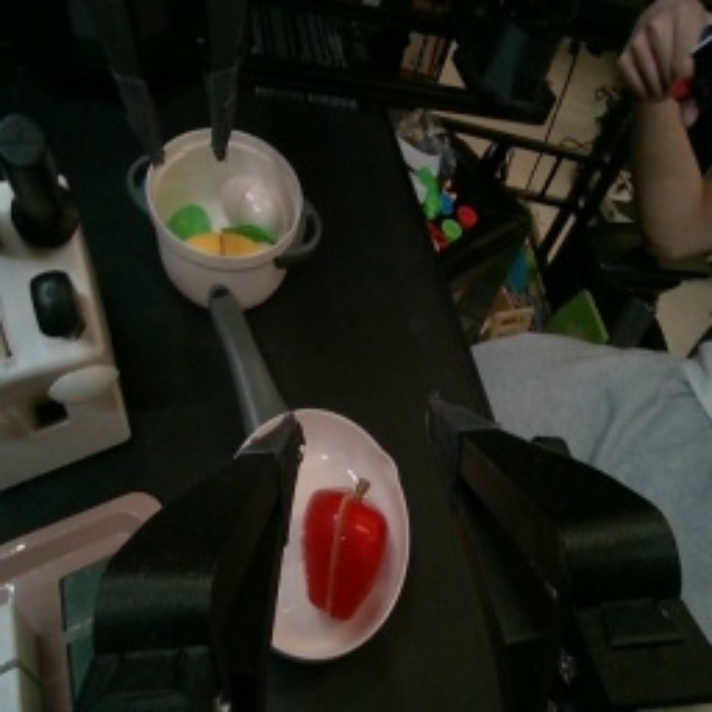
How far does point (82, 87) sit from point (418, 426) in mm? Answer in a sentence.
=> I'd say 400 millimetres.
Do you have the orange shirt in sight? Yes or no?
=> no
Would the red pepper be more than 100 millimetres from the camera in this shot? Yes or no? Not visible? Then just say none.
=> yes
